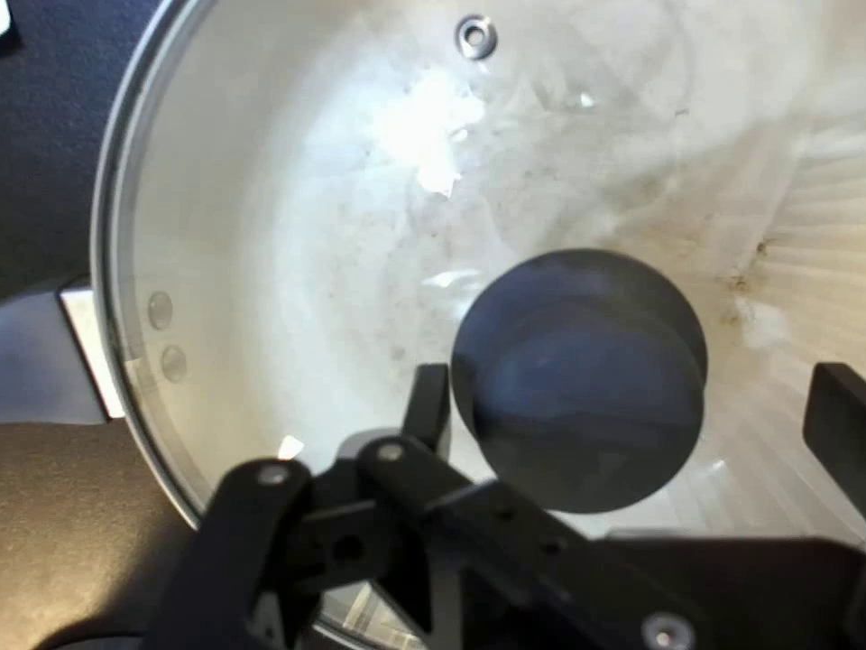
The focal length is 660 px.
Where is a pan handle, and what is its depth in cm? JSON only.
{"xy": [11, 361], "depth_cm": 20.9}
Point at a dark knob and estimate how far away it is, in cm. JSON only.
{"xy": [580, 379], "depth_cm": 15.3}
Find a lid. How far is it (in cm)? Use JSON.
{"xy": [571, 213], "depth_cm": 25.0}
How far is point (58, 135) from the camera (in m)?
0.250
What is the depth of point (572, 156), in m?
0.243
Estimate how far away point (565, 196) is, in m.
0.248
